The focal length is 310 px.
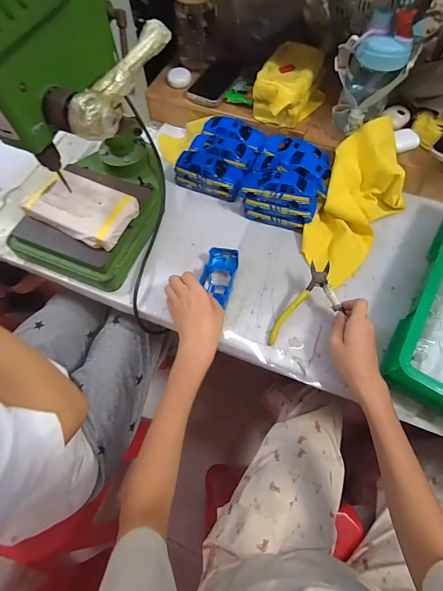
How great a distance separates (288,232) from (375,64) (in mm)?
291

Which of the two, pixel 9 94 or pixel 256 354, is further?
pixel 256 354

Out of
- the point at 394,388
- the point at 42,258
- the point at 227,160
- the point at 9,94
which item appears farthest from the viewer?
the point at 227,160

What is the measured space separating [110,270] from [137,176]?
200 millimetres

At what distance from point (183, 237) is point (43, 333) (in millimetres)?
347

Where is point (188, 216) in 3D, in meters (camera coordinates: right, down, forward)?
(-0.064, -0.153, 0.606)

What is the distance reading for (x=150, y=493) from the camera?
361mm

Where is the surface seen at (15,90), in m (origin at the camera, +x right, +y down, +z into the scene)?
(-0.222, -0.222, 0.336)

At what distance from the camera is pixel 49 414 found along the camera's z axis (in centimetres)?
33.8

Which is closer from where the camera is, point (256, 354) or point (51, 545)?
point (256, 354)

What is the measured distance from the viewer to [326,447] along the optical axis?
2.025 feet

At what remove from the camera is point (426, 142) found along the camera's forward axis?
559 millimetres

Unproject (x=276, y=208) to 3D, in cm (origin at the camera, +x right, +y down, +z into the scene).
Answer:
(9.8, -15.4, 55.0)

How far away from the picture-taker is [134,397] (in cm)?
59.9

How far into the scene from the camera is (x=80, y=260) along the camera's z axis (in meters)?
0.514

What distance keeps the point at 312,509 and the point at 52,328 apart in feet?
1.983

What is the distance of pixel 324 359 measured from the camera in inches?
19.12

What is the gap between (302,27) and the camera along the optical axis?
27.50 inches

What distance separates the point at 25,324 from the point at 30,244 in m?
0.194

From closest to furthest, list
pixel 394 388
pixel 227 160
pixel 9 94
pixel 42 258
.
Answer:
pixel 9 94 < pixel 394 388 < pixel 42 258 < pixel 227 160

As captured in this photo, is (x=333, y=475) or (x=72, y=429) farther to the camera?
(x=333, y=475)

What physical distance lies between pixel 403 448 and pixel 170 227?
502mm

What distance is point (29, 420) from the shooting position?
321 mm
